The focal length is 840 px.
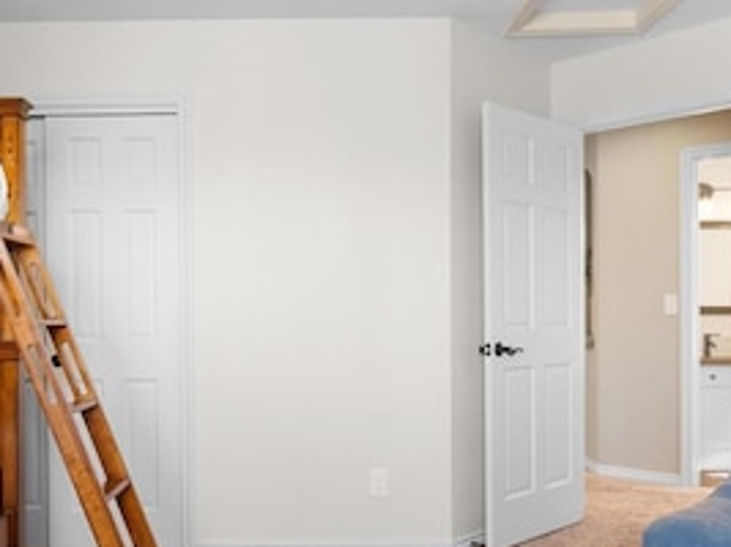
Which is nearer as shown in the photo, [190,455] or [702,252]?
[190,455]

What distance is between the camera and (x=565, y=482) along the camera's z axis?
4203mm

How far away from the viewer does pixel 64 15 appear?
3648mm

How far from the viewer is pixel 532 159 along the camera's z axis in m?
4.08

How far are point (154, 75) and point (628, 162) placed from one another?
10.5 feet

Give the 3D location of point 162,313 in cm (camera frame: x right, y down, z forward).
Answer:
(-92, 18, 376)

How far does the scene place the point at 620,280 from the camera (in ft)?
18.3

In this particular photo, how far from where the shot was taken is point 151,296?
3.76 m

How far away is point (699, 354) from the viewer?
17.1 feet

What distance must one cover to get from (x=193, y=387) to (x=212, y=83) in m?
1.36

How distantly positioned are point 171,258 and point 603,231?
3.10 metres

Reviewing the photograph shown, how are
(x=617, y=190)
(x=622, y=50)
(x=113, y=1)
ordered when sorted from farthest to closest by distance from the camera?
(x=617, y=190) > (x=622, y=50) > (x=113, y=1)

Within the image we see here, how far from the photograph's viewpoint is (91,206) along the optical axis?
377cm

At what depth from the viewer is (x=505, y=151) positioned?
154 inches

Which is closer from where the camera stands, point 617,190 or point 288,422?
point 288,422

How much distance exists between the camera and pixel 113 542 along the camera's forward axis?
8.01 ft

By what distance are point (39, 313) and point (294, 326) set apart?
120 cm

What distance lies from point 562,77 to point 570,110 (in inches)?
7.2

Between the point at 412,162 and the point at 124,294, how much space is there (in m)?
1.42

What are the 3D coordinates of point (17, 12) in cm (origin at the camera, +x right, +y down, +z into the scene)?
(-151, -112, 360)

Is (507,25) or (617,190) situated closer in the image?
(507,25)

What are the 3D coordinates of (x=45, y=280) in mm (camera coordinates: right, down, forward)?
(-1148, 26, 2937)

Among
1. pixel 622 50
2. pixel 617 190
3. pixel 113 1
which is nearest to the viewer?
pixel 113 1
